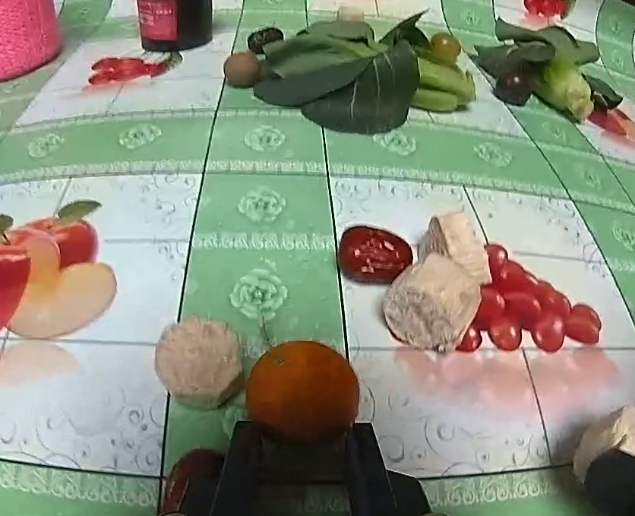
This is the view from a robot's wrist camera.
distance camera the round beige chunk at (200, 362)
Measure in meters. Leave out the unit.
0.128

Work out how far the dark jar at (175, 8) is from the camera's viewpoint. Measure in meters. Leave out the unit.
0.295

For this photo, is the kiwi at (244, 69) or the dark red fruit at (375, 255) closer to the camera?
dark red fruit

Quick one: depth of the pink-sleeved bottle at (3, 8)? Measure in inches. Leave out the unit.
9.9

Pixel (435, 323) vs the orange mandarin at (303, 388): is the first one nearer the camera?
No

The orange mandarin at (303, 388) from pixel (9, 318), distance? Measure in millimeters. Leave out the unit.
122

